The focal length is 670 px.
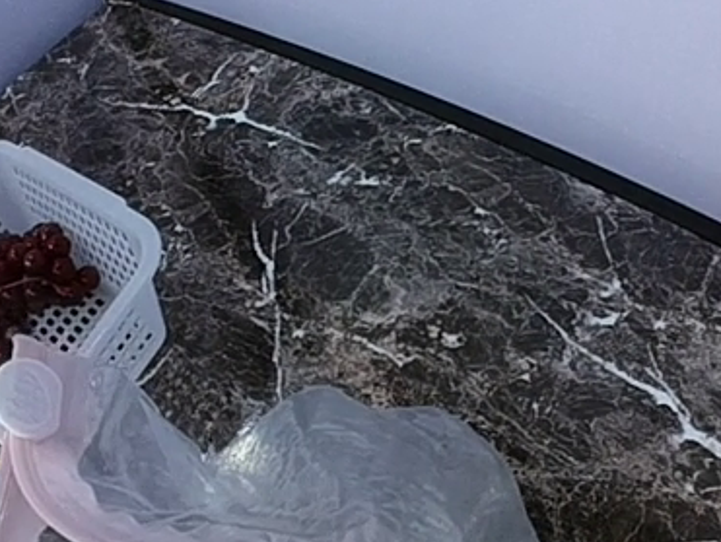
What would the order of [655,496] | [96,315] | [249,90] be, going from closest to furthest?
[655,496] < [96,315] < [249,90]

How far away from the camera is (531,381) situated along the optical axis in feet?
1.380

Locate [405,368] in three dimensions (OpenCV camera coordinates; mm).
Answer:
(30, 65, 445)

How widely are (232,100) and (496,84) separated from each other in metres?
0.258

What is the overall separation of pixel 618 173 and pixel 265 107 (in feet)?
1.069

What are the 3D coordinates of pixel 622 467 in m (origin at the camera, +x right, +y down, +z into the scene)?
(0.160, 0.123, 0.378)

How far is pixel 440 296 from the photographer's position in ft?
1.538

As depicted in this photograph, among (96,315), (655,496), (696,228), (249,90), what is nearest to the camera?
(655,496)

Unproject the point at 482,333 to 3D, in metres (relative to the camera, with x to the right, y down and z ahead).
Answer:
(0.083, 0.042, 0.447)

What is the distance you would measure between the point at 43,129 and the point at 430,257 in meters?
0.470

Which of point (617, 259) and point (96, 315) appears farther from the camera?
point (96, 315)

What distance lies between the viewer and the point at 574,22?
0.431m

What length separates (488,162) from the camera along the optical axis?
0.526m

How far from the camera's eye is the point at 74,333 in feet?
1.657

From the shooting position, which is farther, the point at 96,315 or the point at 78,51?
the point at 78,51

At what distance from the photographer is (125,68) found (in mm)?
699

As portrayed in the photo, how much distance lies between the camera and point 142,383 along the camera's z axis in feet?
1.565

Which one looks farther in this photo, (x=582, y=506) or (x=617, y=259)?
(x=617, y=259)

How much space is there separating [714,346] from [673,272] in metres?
0.064

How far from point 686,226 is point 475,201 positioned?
168 mm

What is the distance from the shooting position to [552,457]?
39.1cm

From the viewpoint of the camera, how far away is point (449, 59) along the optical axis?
21.44 inches

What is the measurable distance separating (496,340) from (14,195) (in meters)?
0.421
